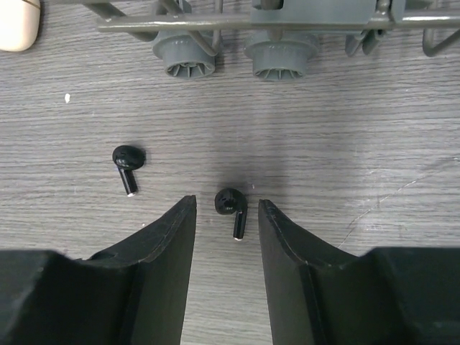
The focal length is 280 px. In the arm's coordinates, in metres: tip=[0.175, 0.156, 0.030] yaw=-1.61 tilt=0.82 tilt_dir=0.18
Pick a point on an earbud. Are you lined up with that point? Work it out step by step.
Earbud: at (231, 201)
Going straight down, the gripper lands at: (229, 203)
Offset right in the image ~ 0.000 m
Offset up in the image ~ 0.001 m
Image right, in the arm's axes = (cos(yaw), sin(yaw)) = (cos(-1.61), sin(-1.61)) = (-0.039, -0.999)
Image up, in the arm's axes = (-sin(yaw), cos(yaw)) = (0.999, -0.039)
Move = offset right * image right + offset up * image up = 0.000 * (-0.039, -0.999) + 0.001 * (0.999, -0.039) = (0.001, 0.000) m
Target = tip + move = (0.175, 0.156) + (0.001, 0.000) = (0.176, 0.156) m
Length of the move = sqrt(0.001**2 + 0.000**2) = 0.001 m
Lined up (within 0.02 m)? 0.001 < 0.02, so yes
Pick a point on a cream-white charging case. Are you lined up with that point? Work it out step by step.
Cream-white charging case: at (19, 14)
Going straight down, the gripper lands at: (229, 203)
Offset right in the image ~ -0.124 m
Offset up in the image ~ 0.108 m
Image right, in the arm's axes = (cos(yaw), sin(yaw)) = (cos(-1.61), sin(-1.61)) = (-0.039, -0.999)
Image up, in the arm's axes = (-sin(yaw), cos(yaw)) = (0.999, -0.039)
Move = offset right * image right + offset up * image up = -0.124 * (-0.039, -0.999) + 0.108 * (0.999, -0.039) = (0.113, 0.120) m
Target = tip + move = (0.175, 0.156) + (0.113, 0.120) = (0.288, 0.276) m
Length of the move = sqrt(0.113**2 + 0.120**2) = 0.165 m
Lined up (within 0.02 m)? 0.165 >= 0.02, so no
